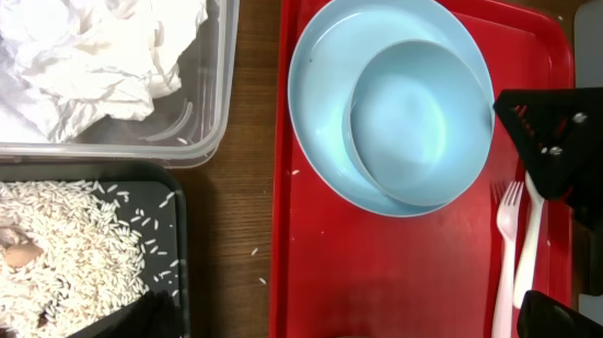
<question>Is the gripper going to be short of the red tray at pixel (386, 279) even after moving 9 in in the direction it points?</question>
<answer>No</answer>
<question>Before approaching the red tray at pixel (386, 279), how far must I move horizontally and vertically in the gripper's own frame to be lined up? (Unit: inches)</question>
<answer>Right by 1.2 in, down by 5.1 in</answer>
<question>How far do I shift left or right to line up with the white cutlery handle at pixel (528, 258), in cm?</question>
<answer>Right by 17.2 cm</answer>
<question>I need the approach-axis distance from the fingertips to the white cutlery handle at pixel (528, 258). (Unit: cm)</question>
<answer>20.3 cm</answer>
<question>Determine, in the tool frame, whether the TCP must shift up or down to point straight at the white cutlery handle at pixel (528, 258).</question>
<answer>Down</answer>
